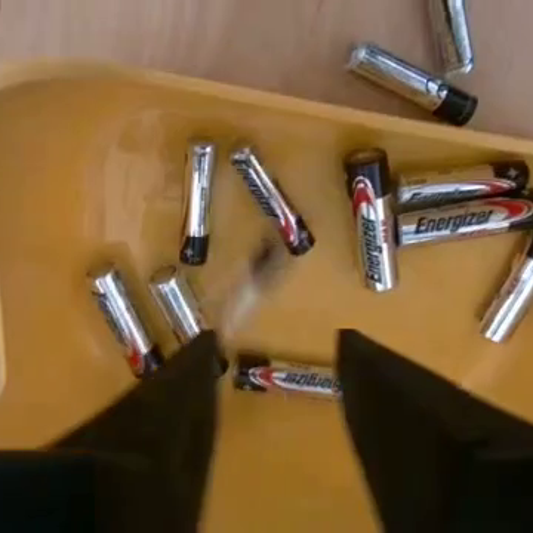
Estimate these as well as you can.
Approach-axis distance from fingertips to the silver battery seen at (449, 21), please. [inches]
Roughly 2.0 inches ahead of the tips.
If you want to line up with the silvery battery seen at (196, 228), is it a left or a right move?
Left, I think.
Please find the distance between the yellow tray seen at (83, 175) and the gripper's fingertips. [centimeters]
8.8 centimeters, roughly.
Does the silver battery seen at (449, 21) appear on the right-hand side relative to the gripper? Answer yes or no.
Yes.
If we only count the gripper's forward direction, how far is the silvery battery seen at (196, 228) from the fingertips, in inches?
That'd be 2.2 inches.
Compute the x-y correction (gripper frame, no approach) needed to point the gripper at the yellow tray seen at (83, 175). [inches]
The alignment correction needed for the yellow tray seen at (83, 175) in gripper coordinates is 2.4 inches to the left and 1.3 inches up.
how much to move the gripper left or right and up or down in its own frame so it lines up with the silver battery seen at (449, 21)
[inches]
The gripper should go 1.9 inches to the right and 3.0 inches up.
